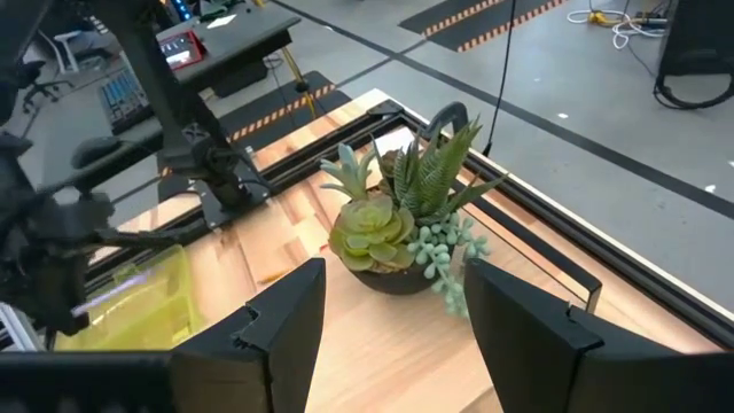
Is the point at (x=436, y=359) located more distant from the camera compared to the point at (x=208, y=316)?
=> nope
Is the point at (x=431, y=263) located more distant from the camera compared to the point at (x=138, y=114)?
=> nope
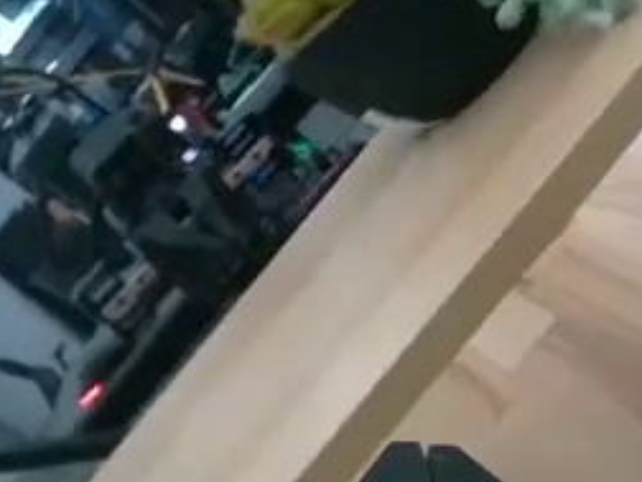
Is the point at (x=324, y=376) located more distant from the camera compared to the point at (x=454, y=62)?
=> nope
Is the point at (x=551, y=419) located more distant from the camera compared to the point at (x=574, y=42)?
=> yep
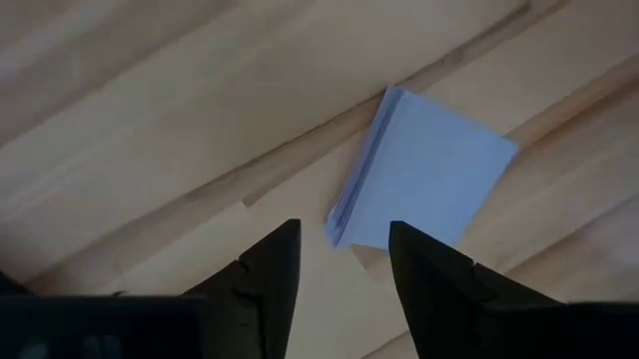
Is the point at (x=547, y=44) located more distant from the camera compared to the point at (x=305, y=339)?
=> nope
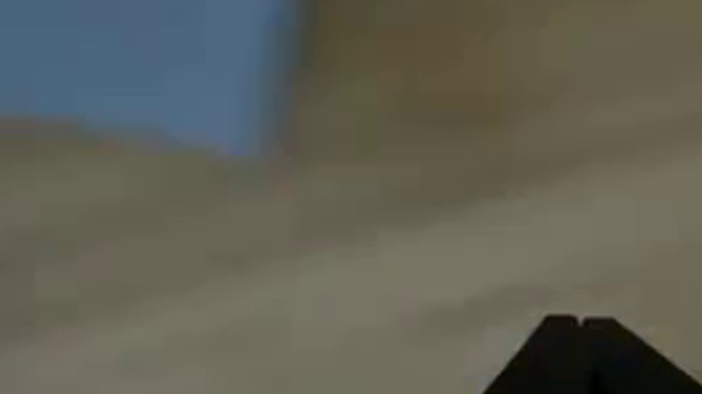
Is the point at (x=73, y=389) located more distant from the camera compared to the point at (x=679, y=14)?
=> yep
